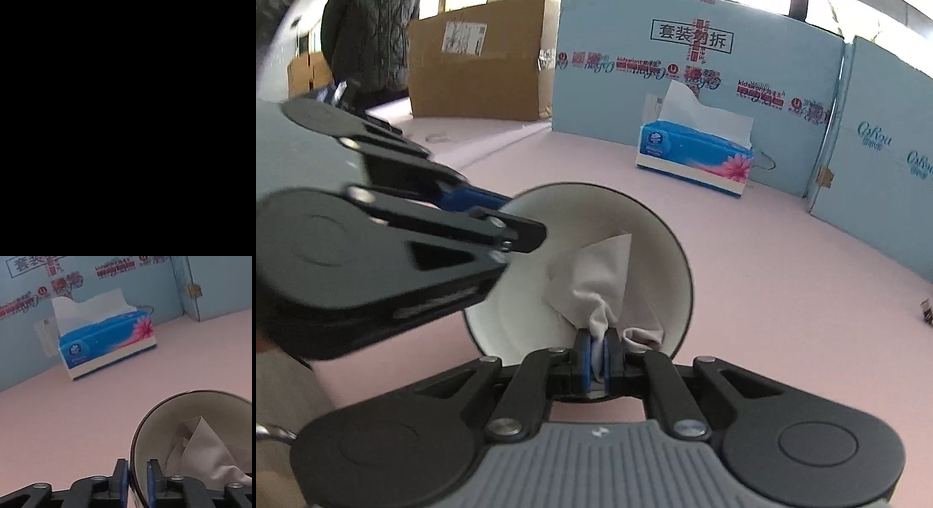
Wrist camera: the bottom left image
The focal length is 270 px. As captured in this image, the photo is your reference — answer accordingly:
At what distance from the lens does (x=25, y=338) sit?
0.47 metres

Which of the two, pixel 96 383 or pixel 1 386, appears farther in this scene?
pixel 1 386

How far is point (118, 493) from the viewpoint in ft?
0.34

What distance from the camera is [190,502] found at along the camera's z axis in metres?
0.08

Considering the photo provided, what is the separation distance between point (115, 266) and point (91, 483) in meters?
0.45

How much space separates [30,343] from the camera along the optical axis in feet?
1.56

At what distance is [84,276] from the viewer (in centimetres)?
45.9

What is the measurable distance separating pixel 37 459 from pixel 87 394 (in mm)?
125

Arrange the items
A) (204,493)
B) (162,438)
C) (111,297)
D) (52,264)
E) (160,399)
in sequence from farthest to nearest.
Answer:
1. (111,297)
2. (52,264)
3. (160,399)
4. (162,438)
5. (204,493)

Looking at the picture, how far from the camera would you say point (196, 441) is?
167 millimetres

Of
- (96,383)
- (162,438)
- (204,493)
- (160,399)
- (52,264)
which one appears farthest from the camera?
(52,264)

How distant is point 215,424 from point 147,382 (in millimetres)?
188

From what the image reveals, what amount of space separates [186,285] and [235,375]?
240 mm

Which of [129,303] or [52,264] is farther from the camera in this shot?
[129,303]

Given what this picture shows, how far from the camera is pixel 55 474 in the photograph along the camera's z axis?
255 millimetres

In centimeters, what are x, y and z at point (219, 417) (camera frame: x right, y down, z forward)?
(6.5, 2.4, 17.6)

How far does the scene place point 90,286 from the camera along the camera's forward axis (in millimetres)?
470

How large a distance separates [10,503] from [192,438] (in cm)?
12.2

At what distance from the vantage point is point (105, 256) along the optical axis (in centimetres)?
45.4

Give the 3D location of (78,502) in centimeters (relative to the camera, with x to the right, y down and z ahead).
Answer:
(-1.7, 4.1, 8.4)

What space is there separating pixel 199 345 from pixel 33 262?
0.32m

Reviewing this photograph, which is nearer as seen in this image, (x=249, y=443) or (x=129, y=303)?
(x=249, y=443)

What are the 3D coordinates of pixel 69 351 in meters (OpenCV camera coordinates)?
(-0.086, -0.048, 0.399)
